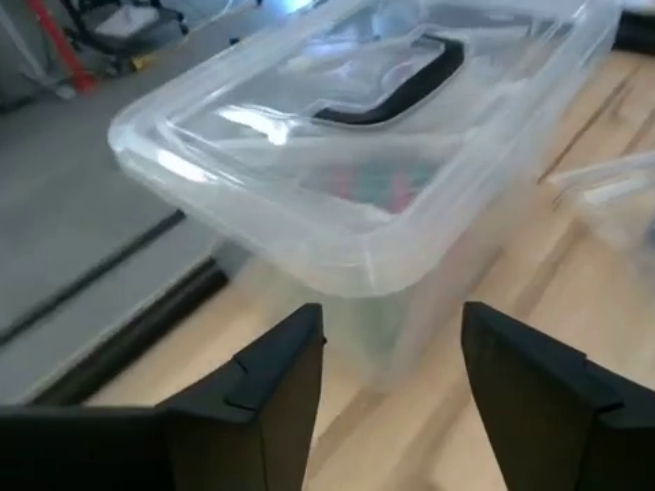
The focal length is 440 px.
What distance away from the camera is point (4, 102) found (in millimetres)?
2375

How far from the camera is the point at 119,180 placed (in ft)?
6.267

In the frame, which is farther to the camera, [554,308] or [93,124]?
[93,124]

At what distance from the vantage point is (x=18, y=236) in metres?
1.742

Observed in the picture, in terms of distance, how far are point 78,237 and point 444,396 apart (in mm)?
1725

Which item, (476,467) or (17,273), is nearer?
(476,467)

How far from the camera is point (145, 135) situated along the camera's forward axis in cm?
24.1

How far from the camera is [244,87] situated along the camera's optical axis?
0.276m

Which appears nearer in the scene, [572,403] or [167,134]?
[572,403]

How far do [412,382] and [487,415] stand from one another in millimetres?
205

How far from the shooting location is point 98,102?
2.463 meters

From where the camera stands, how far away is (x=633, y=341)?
0.278 meters

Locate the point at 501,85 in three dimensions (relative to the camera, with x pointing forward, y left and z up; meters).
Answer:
(0.238, -0.095, 0.088)

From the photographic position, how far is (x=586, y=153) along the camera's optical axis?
1.342 ft

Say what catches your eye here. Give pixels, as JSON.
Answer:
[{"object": "clear lidded box", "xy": [367, 123]}]

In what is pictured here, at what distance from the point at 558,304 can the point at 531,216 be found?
9.2 centimetres

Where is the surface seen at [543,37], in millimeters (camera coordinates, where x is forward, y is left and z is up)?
(269, -134, 129)

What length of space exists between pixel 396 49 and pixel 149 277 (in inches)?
54.86
